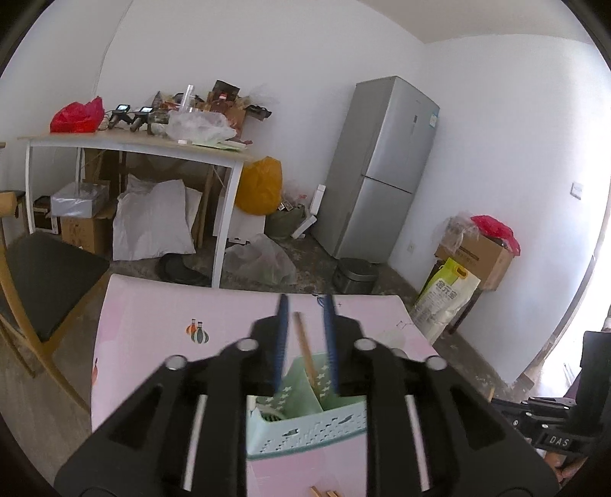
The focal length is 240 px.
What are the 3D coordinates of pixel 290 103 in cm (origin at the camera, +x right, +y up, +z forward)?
(-14.5, 122.2, 179.6)

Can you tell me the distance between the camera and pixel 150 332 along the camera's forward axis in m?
0.298

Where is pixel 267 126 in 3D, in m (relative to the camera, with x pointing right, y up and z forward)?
(-0.339, 1.007, 1.826)

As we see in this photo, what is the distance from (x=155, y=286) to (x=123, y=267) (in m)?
0.932

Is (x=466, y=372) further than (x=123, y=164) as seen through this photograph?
No

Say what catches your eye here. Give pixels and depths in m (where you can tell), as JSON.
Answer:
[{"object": "wooden chair", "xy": [34, 275]}, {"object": "cluttered white desk", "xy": [134, 145], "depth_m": 0.602}, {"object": "grey fridge", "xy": [381, 168], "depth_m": 1.690}, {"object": "wooden chopstick", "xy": [304, 348]}]

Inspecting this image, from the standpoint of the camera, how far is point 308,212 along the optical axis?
211.4 cm

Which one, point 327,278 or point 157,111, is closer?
point 157,111

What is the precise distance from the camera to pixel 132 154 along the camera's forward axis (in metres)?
1.429

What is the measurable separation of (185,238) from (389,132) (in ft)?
5.327

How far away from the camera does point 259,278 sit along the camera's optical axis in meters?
1.322

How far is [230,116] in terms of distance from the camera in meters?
1.439

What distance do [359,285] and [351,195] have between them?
2.401 feet

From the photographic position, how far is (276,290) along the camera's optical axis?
1.329 metres

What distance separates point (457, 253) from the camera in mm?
1238

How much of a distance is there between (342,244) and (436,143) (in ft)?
4.201

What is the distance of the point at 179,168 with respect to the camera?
1.483m
